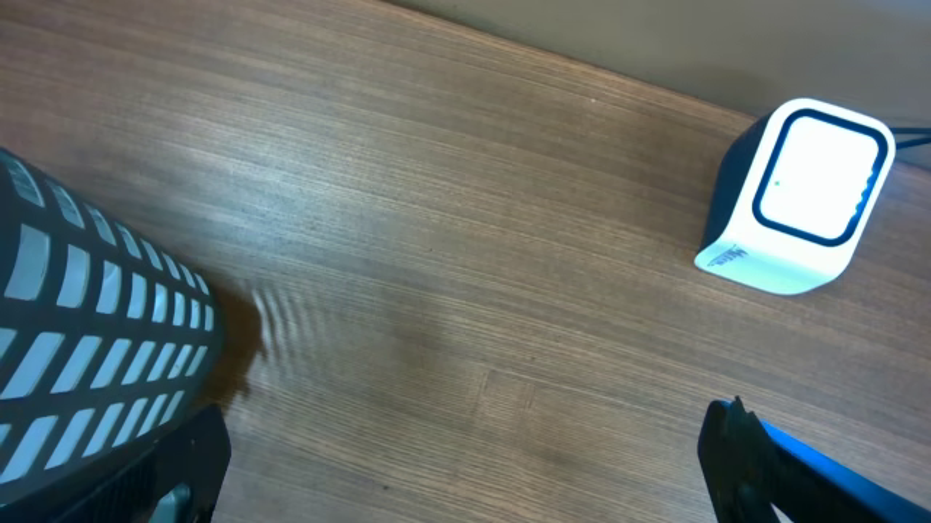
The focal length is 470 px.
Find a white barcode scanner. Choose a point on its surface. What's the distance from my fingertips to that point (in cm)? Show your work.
Where the fingertips would meet: at (461, 429), depth ≈ 9.5 cm
White barcode scanner: at (806, 164), depth ≈ 32.3 cm
Forward = object depth − fingertip depth = 32.3 − 9.5 = 22.8 cm
Right of the fingertips ≈ 23.7 cm
Down from the fingertips ≈ -10.1 cm
Distance = √(forward² + right² + down²) = √(22.8² + 23.7² + (-10.1)²) = 34.4 cm
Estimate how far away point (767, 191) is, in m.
0.325
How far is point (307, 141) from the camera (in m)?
0.400
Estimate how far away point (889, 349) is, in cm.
37.7
